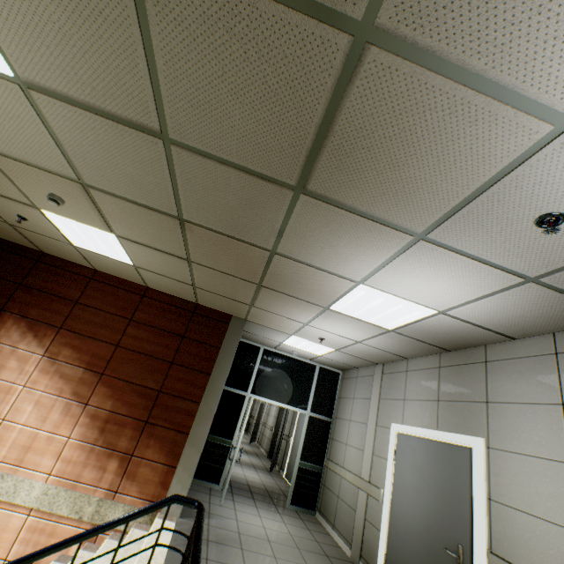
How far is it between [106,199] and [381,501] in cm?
576

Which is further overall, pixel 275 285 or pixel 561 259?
pixel 275 285

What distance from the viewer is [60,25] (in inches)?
58.5

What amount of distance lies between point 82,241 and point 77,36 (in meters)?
3.44

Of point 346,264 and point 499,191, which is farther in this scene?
point 346,264

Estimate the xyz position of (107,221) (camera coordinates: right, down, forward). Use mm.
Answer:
(-2126, -738, 3445)

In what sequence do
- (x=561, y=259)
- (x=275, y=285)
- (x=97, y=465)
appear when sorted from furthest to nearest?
(x=97, y=465) → (x=275, y=285) → (x=561, y=259)

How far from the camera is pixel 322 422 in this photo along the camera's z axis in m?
7.20

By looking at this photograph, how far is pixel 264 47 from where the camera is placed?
1.32 metres

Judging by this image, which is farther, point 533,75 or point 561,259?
point 561,259

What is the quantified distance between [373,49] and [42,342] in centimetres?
609

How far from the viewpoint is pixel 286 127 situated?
165cm

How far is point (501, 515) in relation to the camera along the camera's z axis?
2818 millimetres

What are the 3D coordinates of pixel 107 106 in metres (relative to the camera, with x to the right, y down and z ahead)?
(-1.16, -1.17, 1.87)

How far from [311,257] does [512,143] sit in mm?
1761

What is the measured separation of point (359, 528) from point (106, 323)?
224 inches

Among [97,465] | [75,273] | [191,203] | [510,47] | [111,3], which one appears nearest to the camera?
[510,47]

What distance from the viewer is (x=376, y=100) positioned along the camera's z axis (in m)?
1.39

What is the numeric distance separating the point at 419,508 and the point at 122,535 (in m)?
3.61

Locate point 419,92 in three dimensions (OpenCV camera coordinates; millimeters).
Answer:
(638, -880, 1313)

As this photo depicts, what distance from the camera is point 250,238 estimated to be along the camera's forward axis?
2865 mm

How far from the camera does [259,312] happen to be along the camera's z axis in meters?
5.02

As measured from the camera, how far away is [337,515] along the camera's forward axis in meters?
5.59
